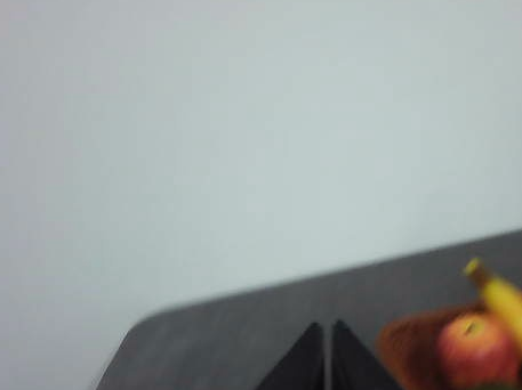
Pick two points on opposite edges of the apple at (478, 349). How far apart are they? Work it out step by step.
Real size ≈ 6.3 cm
Endpoints: (438, 354), (515, 346)
Apparent size = √((515 - 438)² + (354 - 346)²) = 77 px
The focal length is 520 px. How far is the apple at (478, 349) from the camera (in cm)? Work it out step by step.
Depth = focal length · real size / apparent size = 520 · 6.3 / 77 = 42.5 cm
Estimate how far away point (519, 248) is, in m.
0.749
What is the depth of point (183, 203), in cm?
73.1
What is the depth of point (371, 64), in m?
0.707
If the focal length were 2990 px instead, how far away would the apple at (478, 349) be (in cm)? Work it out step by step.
Depth = focal length · real size / apparent size = 2990 · 6.3 / 77 = 244.6 cm
